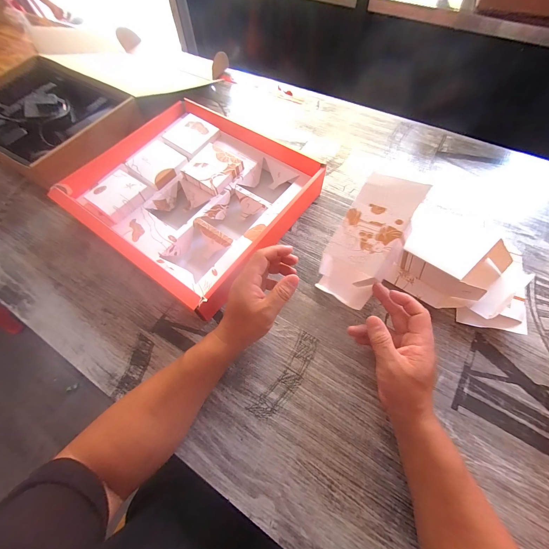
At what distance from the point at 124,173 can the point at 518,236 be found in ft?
2.382

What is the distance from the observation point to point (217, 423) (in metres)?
0.352

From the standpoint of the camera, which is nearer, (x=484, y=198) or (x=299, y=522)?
(x=299, y=522)

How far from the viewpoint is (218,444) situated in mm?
341

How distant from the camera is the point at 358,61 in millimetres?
892

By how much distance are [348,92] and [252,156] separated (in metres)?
0.697

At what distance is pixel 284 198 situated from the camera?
475 millimetres

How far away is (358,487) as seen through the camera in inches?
12.62

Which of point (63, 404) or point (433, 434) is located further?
point (63, 404)

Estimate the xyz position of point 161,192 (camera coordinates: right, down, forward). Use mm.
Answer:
(-216, -157, 493)

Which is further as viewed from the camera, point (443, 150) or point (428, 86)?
point (428, 86)

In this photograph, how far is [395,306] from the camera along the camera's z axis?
0.350 metres

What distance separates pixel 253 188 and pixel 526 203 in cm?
51.0

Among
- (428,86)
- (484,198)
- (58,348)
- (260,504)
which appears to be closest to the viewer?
(260,504)

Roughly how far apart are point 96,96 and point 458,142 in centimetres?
81.7

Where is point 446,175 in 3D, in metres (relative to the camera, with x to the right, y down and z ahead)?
(0.344, -0.200, 0.544)

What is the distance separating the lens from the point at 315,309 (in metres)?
0.424

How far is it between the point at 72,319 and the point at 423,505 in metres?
0.537

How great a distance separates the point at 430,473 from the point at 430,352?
0.122 m

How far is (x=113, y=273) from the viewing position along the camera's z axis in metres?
0.460

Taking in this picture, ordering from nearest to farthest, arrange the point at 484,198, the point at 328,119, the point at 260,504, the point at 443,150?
the point at 260,504 → the point at 484,198 → the point at 443,150 → the point at 328,119

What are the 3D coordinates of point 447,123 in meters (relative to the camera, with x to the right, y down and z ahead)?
(0.572, -0.504, 0.904)

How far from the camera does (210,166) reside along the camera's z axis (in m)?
0.493
